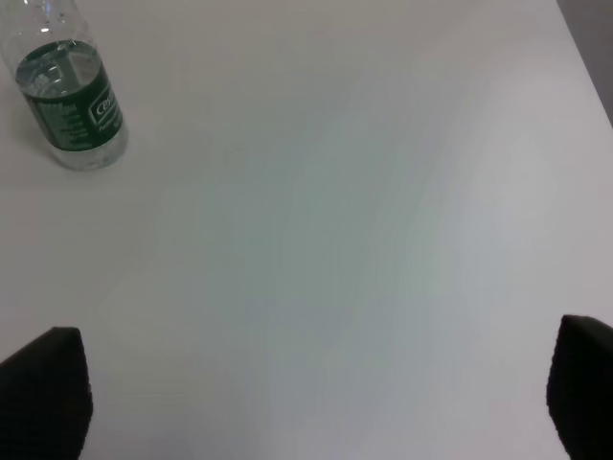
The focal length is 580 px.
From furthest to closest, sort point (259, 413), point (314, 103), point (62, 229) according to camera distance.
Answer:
point (314, 103), point (62, 229), point (259, 413)

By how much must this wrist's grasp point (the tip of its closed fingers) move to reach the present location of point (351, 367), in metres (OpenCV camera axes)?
(0.024, 0.051, 0.234)

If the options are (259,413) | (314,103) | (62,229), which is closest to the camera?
(259,413)

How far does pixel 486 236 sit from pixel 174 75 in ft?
0.973

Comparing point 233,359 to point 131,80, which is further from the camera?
point 131,80

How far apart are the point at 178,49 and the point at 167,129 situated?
0.338 ft

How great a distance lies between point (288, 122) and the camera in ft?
1.567

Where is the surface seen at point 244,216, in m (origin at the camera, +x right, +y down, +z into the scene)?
(-0.043, -0.013, 0.420)

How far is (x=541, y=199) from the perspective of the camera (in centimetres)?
43.2

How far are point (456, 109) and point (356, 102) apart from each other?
0.084 m

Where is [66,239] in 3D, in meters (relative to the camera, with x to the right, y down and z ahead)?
(-0.166, 0.004, 0.406)

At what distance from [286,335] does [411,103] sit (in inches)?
9.45

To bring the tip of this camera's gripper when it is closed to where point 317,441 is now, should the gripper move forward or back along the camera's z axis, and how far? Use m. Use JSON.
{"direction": "forward", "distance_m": 0.208}

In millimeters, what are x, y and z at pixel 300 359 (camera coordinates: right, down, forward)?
(-2, 78, 356)

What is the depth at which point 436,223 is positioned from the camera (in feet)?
1.373

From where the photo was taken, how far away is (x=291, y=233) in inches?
16.21

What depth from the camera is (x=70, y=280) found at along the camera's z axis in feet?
1.269

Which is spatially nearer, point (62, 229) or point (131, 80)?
point (62, 229)

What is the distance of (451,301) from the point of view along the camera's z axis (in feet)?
1.251

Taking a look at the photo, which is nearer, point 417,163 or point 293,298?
point 293,298

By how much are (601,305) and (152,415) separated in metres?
0.291

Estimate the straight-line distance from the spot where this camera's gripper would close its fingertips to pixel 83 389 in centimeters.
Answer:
4.9

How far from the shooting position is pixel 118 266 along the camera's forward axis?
393mm

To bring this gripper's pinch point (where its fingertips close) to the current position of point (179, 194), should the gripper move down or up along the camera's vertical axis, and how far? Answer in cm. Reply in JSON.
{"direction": "up", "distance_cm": 6.0}

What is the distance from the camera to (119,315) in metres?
0.372

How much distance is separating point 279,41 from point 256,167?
0.156 meters

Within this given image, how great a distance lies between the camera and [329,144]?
464 mm
